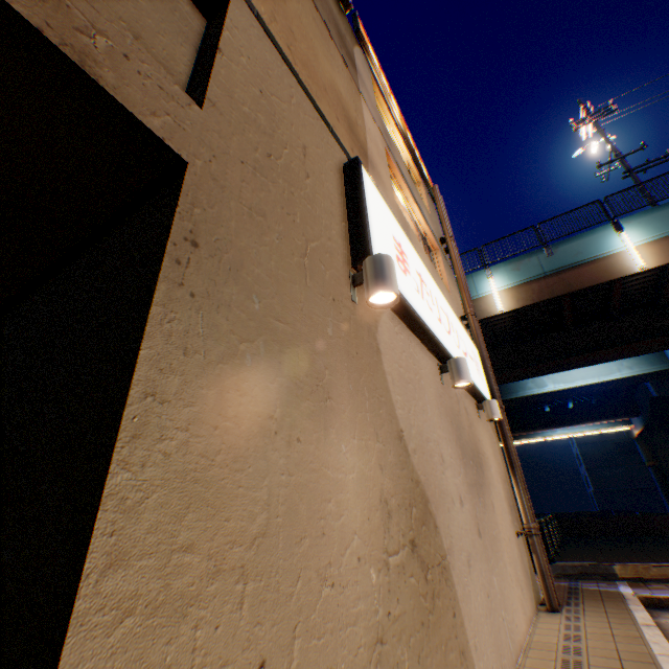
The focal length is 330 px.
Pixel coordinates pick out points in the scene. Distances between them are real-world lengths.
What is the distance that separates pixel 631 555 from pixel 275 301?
1494 centimetres

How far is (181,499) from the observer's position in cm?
116

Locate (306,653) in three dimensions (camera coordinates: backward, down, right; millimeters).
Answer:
(-1426, 1361, -118)

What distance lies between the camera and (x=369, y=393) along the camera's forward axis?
2.74m

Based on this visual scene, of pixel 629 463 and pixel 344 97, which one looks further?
pixel 629 463

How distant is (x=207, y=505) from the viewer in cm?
124

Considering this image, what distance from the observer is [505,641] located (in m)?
3.95

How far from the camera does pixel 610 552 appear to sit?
11.6 meters

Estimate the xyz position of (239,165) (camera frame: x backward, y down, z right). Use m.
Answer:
(-2.09, -1.06, -0.59)

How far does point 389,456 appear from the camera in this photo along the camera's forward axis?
8.90 feet

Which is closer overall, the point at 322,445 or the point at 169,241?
the point at 169,241

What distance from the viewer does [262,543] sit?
1.40m

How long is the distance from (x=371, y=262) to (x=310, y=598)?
7.66ft

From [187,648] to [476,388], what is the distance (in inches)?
245

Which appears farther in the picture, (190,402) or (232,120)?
(232,120)

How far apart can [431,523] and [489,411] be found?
14.6 feet

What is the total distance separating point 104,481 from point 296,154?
2789 millimetres

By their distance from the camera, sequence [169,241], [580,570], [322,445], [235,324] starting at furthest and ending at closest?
[580,570]
[322,445]
[235,324]
[169,241]

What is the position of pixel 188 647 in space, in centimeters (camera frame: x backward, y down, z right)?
(-104, 98, -46)

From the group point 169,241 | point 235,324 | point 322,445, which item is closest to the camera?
point 169,241

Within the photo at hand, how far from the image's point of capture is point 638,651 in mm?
4242

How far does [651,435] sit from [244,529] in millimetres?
42684

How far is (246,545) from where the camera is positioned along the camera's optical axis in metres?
1.33
